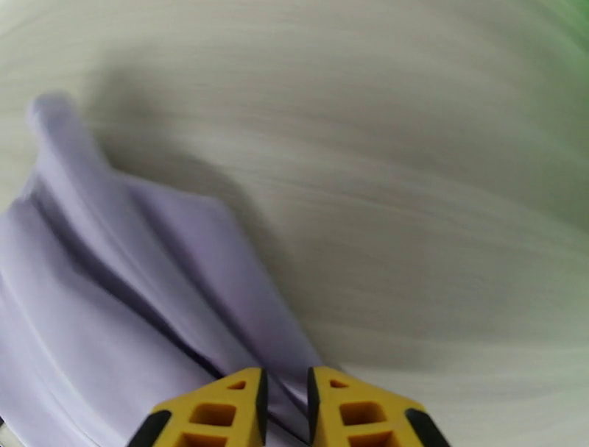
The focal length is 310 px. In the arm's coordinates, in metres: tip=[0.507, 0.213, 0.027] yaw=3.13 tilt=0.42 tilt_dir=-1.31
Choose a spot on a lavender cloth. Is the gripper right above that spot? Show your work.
Lavender cloth: at (132, 293)
Spot straight below the gripper: (300, 375)
Gap right in the picture ≈ -0.058 m
Gap up in the picture ≈ 0.025 m
Picture right, in the arm's axes = (cos(yaw), sin(yaw)) = (cos(3.13), sin(3.13)) = (-1.000, 0.012)
Picture up, in the arm's axes = (-sin(yaw), cos(yaw)) = (-0.012, -1.000)
Move = gap right × picture right + gap up × picture up = -0.058 × (-1.000, 0.012) + 0.025 × (-0.012, -1.000) = (0.058, -0.026) m
Goal = tip + move = (0.507, 0.213) + (0.058, -0.026) = (0.565, 0.187) m
Length of the move = √(0.058² + (-0.026)²) = 0.064 m
Lined up (within 0.02 m)? 0.064 ≥ 0.02, so no
